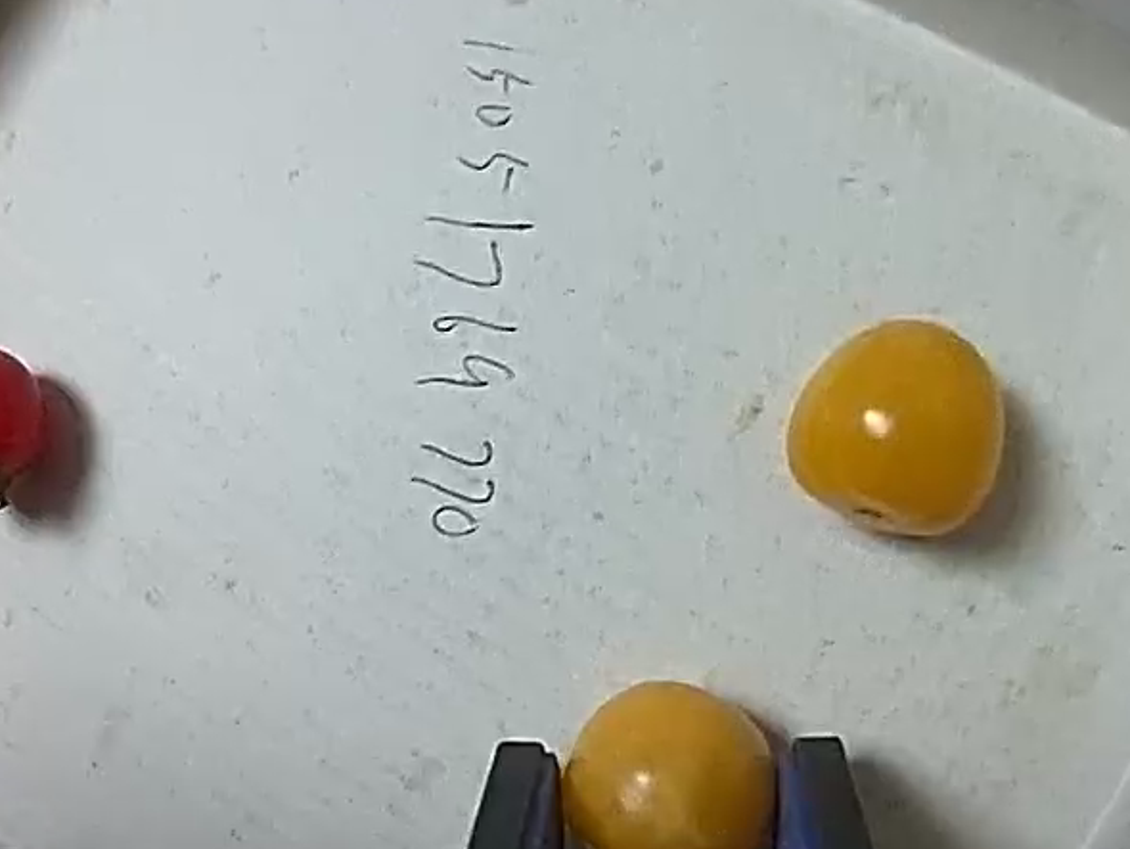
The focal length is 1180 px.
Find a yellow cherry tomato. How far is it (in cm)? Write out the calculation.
Pixel: (897, 426)
Edge pixels: (861, 521), (945, 326)
Size in pixels = √((945 − 861)² + (521 − 326)²) = 212 px
Actual size ≈ 2.1 cm
Distance = focal length × actual size ÷ size in pixels = 1180 × 2.1 ÷ 212 = 11.7 cm
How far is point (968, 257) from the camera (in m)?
0.133
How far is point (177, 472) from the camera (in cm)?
14.7
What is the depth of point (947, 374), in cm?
11.4
